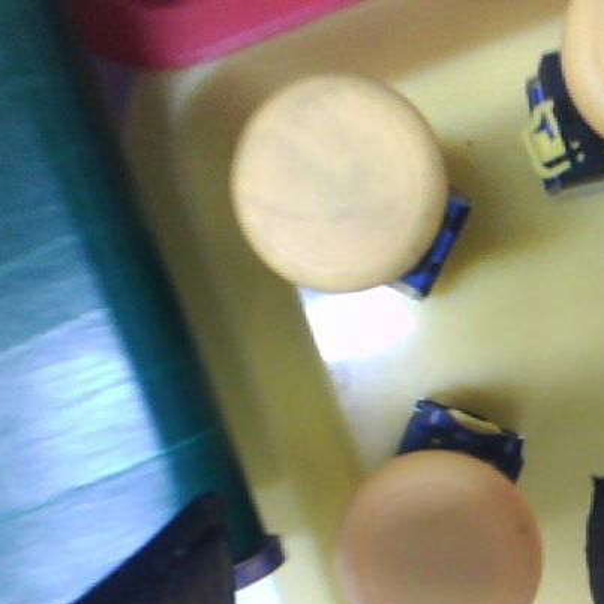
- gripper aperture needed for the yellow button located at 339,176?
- 40 millimetres
